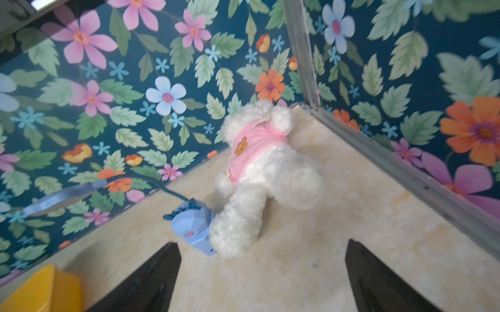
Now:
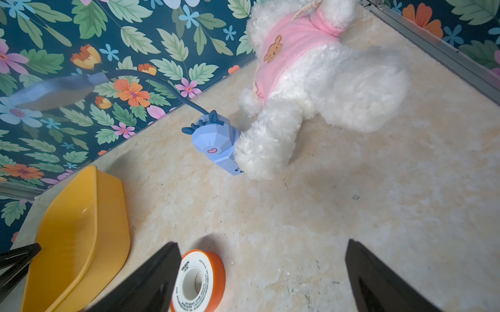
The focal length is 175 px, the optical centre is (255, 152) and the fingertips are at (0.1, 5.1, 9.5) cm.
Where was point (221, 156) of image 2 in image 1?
[197, 237]
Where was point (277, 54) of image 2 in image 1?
[243, 150]
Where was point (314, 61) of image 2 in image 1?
[269, 157]
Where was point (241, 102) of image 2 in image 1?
[216, 185]
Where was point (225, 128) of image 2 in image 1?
[202, 211]
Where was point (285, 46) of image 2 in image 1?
[249, 145]
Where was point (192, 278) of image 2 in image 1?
out of view
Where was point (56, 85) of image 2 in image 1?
[68, 194]
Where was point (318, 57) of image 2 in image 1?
[270, 155]
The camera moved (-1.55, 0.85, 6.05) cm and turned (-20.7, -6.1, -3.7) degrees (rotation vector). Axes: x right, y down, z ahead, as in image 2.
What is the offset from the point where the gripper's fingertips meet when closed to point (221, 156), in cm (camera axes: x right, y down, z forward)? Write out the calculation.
In image 1: (197, 237)
Lens distortion: small
With the camera's turn undone = (197, 237) rotated by (20.7, 6.1, 3.7) degrees = (219, 164)
Shift in y = 164 - 156 = 8 px, too small to triangulate
Estimated depth ≈ 25.0 cm
Right of the camera = (x - centre x) · depth / focal length = (221 - 255) · 25.0 / 175 = -4.9 cm
Down from the camera = (y - centre y) · depth / focal length = (156 - 152) · 25.0 / 175 = 0.6 cm
Offset = (right, down, depth) - fingertips = (-4.9, 0.6, 25.0) - (0.1, 5.1, 9.5) = (-5.0, -4.5, 15.5) cm
Between the fingers? no
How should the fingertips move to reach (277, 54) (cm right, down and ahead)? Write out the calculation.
In image 1: (243, 150)
Lens distortion: small, but non-square pixels can throw off triangulation
Estimated depth ≈ 24.3 cm
Right of the camera ≈ 3.0 cm
Down from the camera ≈ -12.7 cm
Offset = (right, down, depth) - fingertips = (3.0, -12.7, 24.3) - (0.1, 5.1, 9.5) = (2.9, -17.8, 14.8) cm
Between the fingers? no
